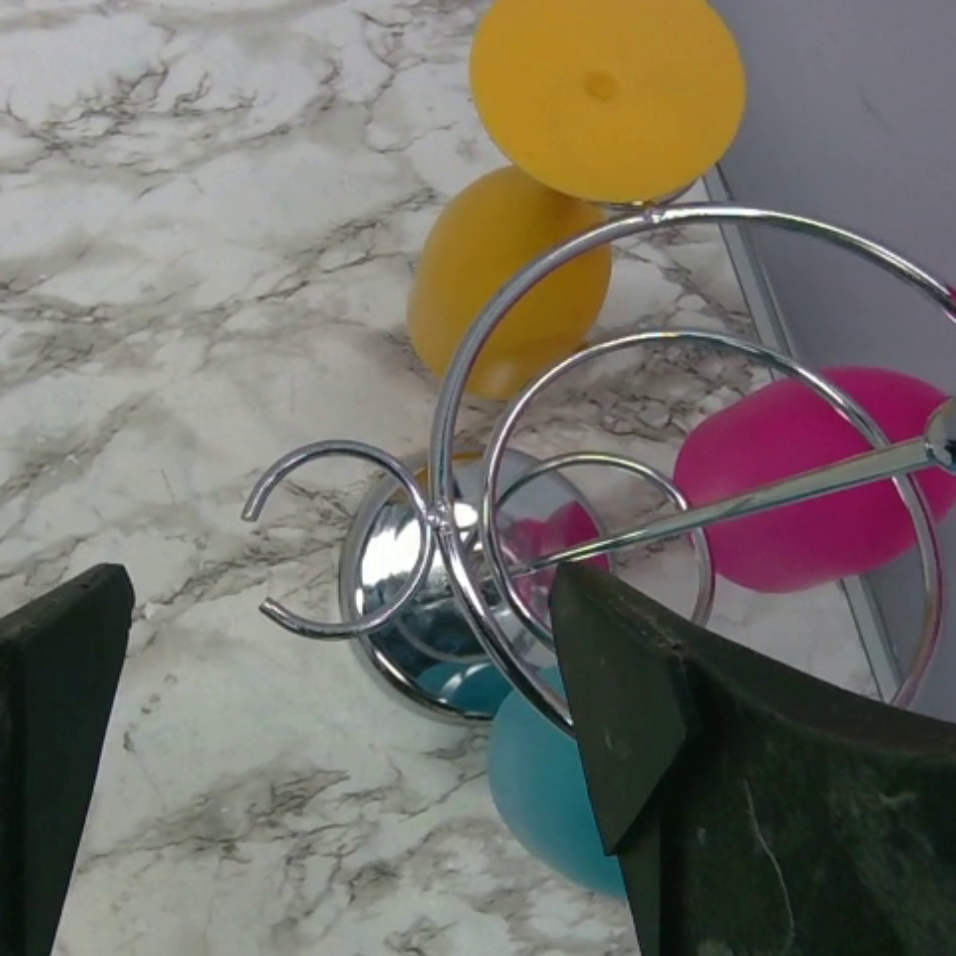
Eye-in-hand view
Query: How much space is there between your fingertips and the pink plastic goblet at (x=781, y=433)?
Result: Approximately 7.2in.
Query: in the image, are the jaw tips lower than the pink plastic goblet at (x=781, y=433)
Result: Yes.
